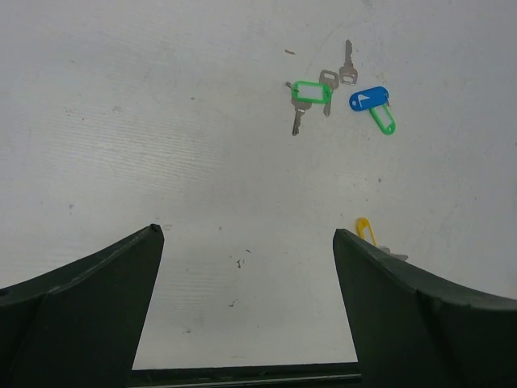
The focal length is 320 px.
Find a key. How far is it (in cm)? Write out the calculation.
Location: (347, 72)
Edge pixels: (348, 40), (348, 84)
Apparent size = 84 - 40 = 44 px
True size ≈ 5.5 cm
Distance from the camera = focal length · true size / apparent size = 320 · 5.5 / 44 = 40.0 cm
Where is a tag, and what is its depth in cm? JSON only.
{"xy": [368, 99], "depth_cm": 37.8}
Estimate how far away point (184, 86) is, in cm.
31.7
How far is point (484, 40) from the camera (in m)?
0.453
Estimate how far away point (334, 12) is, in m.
0.375
